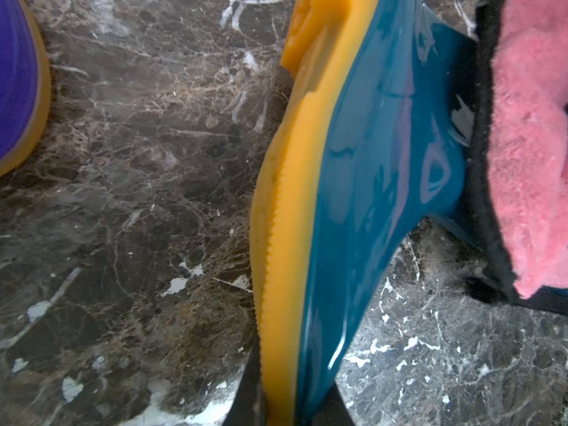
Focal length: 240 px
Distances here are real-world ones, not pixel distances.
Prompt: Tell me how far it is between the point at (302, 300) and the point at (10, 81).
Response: Estimated: 15.4cm.

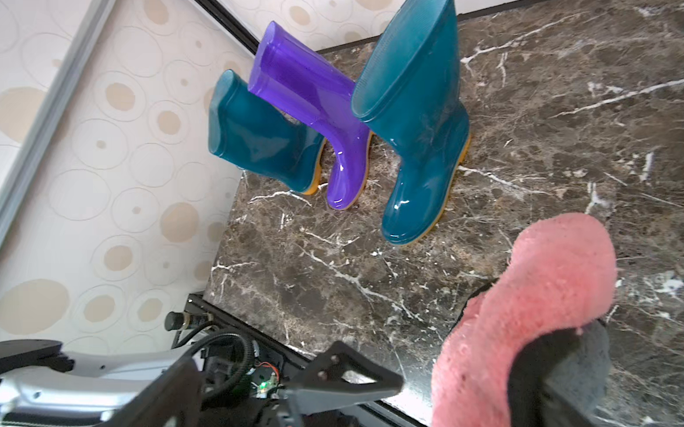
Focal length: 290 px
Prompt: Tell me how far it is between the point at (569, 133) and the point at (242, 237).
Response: Estimated: 73.9cm.

